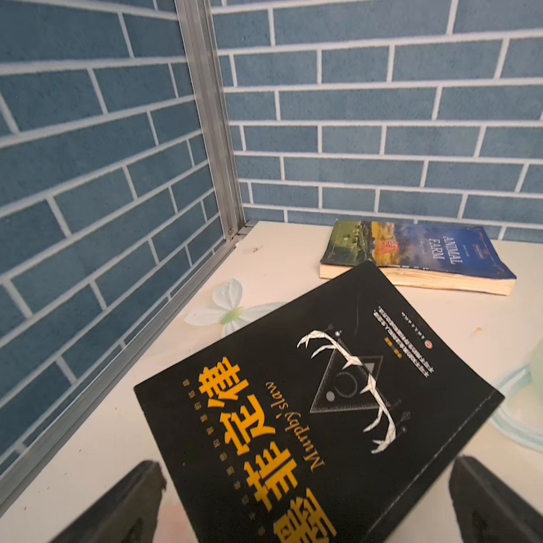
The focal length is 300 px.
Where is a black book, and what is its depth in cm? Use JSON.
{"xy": [311, 421], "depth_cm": 18.5}
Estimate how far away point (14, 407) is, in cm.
27.1
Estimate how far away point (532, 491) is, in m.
0.186
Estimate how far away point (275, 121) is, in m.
0.447
